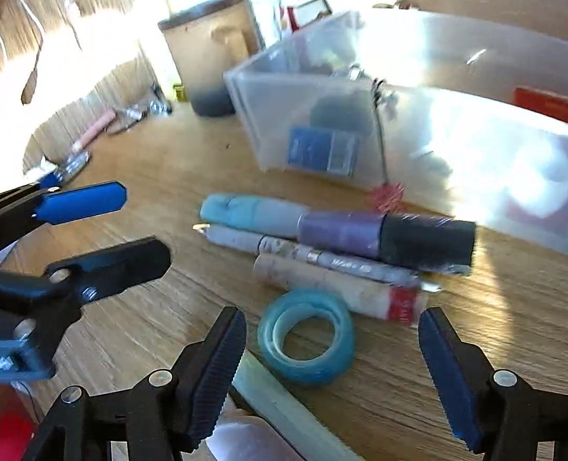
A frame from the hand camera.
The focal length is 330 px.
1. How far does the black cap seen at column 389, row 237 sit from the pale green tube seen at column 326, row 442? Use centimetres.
About 9.0 centimetres, straight-line.
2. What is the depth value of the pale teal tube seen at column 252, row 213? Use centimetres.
About 18.4 centimetres from the camera.
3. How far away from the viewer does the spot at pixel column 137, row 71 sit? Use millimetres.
Its depth is about 418 millimetres.
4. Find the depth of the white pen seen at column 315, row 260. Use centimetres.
I'd say 15.3 centimetres.
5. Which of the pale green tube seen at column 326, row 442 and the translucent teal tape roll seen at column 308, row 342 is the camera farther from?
Farther: the translucent teal tape roll
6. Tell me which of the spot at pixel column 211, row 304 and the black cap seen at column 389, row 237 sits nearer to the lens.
That's the black cap seen at column 389, row 237.
